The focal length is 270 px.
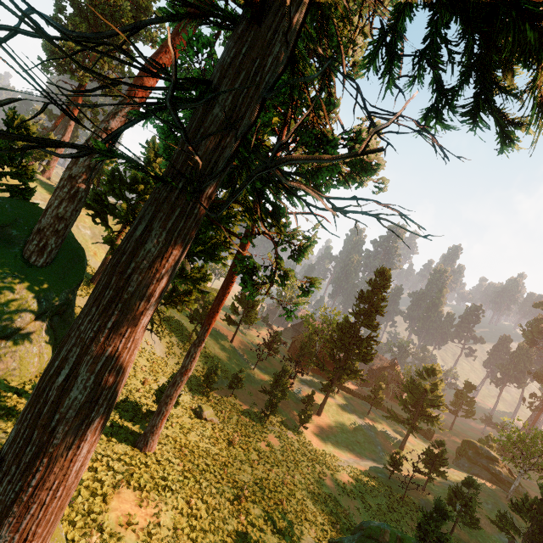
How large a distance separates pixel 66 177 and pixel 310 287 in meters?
15.7

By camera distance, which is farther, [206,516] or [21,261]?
[21,261]

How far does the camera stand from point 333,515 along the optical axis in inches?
811

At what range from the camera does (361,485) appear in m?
28.1

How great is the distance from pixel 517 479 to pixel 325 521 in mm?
33060

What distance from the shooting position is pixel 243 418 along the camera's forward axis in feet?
89.9

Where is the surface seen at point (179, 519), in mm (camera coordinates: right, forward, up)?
(-3812, 11242, -10276)

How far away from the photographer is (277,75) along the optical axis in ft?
8.29

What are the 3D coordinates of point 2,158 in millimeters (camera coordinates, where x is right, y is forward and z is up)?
(-17007, 17141, 7151)

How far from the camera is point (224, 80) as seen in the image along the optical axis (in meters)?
6.10

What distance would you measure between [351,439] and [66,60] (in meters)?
67.1

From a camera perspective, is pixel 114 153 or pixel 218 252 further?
pixel 218 252

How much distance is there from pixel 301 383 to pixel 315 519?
3072cm

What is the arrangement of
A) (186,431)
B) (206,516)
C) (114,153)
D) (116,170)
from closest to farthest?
(114,153) < (206,516) < (186,431) < (116,170)

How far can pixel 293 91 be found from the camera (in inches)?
348

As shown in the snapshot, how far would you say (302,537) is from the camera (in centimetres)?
1517

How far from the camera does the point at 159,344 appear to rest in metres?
29.4

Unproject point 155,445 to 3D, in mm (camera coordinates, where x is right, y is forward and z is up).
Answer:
(-6408, 15023, -9601)

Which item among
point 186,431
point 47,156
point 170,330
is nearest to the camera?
point 186,431

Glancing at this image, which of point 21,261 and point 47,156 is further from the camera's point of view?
point 47,156

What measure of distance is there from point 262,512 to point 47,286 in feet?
57.9

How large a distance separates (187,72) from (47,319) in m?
21.5

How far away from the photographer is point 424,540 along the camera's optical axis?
19.3 metres
